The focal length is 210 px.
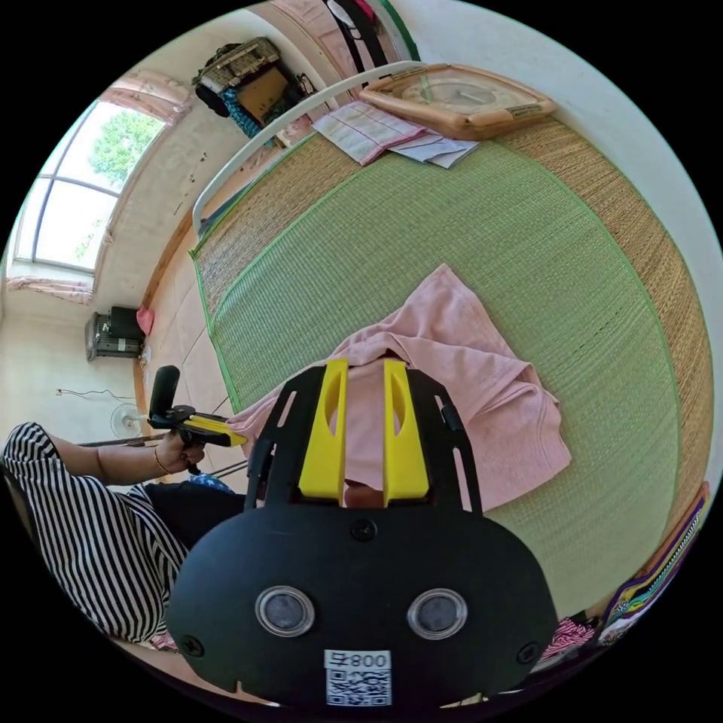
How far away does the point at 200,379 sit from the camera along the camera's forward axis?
1.31 m

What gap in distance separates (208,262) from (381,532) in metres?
0.66

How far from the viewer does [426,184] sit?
251mm

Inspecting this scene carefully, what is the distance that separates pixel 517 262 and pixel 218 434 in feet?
1.74

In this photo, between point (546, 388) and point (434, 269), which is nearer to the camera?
point (546, 388)

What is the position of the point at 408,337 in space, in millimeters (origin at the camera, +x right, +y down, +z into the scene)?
(54, -36, 244)

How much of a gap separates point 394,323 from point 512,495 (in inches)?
10.76

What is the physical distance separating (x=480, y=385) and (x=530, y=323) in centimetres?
10.2

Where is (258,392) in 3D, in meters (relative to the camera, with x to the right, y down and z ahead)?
(-0.183, 0.043, 0.343)

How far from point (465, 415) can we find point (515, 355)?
9.5cm

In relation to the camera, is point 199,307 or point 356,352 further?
point 199,307

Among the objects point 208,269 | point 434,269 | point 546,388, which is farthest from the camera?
point 208,269

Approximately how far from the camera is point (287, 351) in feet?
1.07

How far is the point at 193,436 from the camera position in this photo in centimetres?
30.1

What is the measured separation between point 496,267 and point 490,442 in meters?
0.22

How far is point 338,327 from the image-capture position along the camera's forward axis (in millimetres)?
296

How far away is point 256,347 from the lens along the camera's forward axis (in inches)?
13.85

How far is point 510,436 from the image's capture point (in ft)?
0.69

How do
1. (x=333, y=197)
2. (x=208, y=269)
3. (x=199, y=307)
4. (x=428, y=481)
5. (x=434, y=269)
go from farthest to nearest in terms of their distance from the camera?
(x=199, y=307) → (x=208, y=269) → (x=333, y=197) → (x=434, y=269) → (x=428, y=481)

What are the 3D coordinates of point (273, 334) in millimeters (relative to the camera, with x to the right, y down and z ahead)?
(-154, -58, 340)

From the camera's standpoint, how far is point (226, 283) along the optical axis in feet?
1.31

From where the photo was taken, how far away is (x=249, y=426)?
329mm
